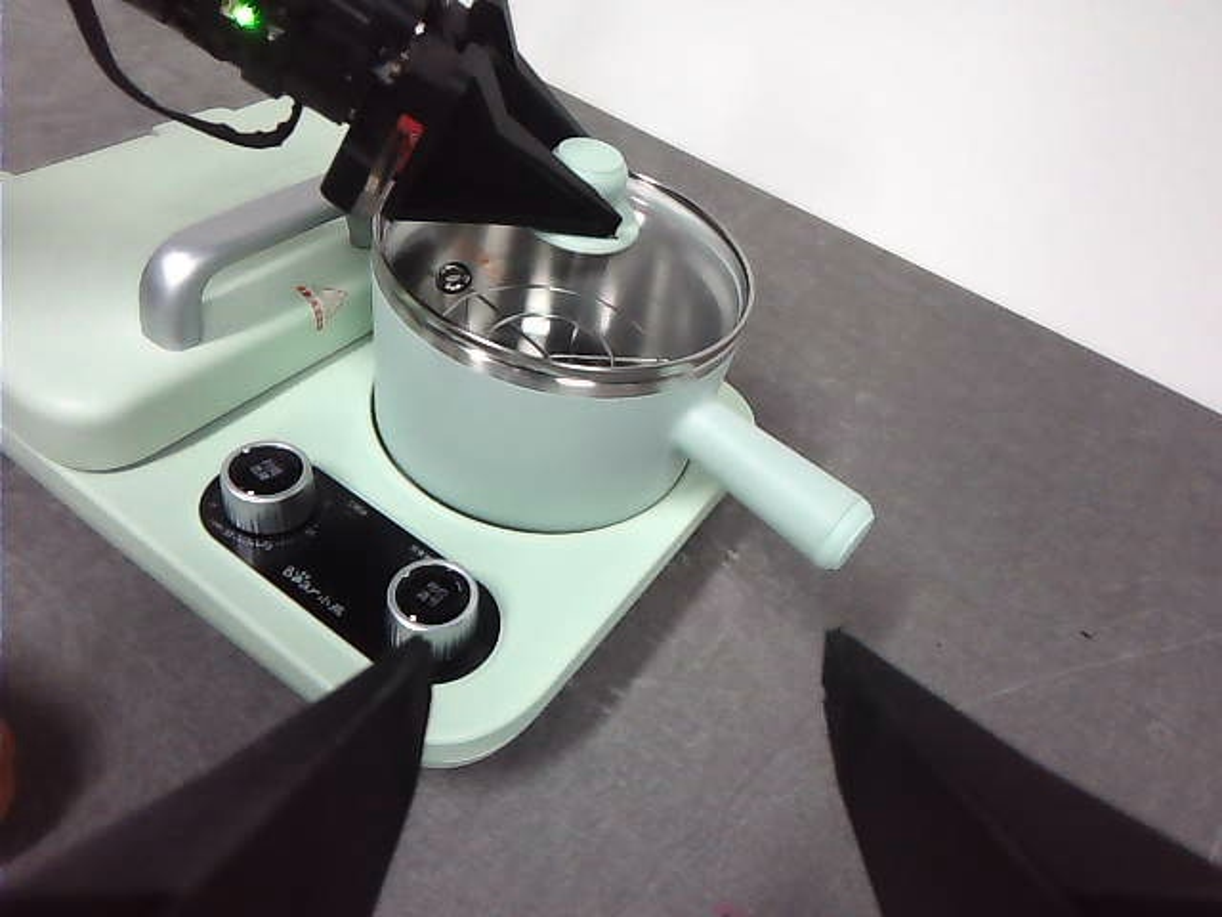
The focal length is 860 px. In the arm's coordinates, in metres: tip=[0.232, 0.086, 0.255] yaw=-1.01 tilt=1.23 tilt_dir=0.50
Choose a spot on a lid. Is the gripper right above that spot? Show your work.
Lid: at (554, 314)
Spot straight below the gripper: below the image
Gap right in the image ≈ -0.016 m
Gap up in the image ≈ 0.268 m
Image right, in the arm's axes = (cos(yaw), sin(yaw)) = (cos(-1.01), sin(-1.01)) = (0.532, -0.847)
Image up, in the arm's axes = (-sin(yaw), cos(yaw)) = (0.847, 0.532)
Move = gap right · image right + gap up · image up = -0.016 · (0.532, -0.847) + 0.268 · (0.847, 0.532) = (0.218, 0.156) m
New position = tip + move = (0.232, 0.086) + (0.218, 0.156) = (0.450, 0.242) m
Length of the move = √(0.218² + 0.156²) = 0.268 m
Lined up (within 0.02 m)? 0.268 ≥ 0.02, so no
